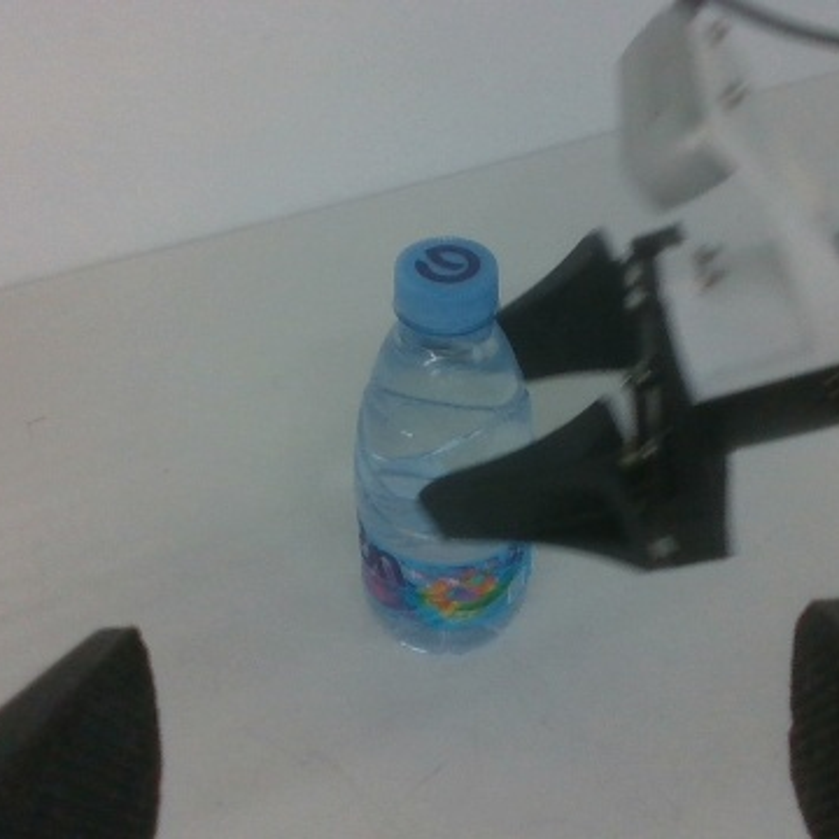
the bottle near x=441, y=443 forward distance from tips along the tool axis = 22 centimeters
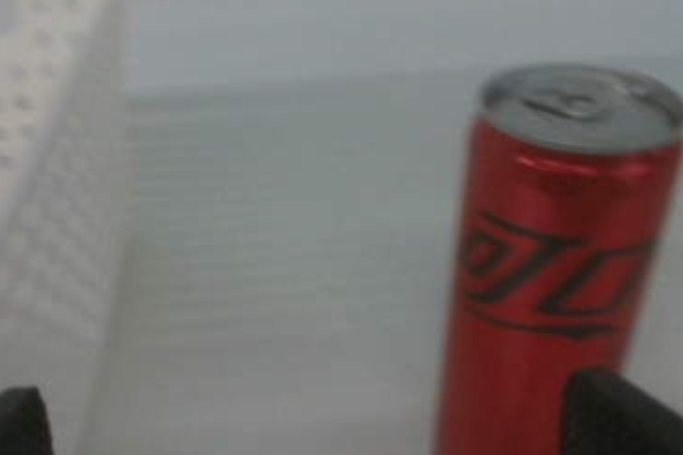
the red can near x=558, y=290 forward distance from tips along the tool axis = 10 centimeters
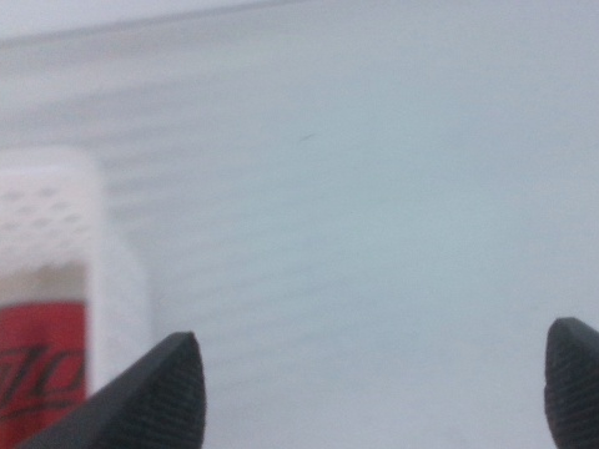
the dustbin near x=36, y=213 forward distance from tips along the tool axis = 17 centimeters
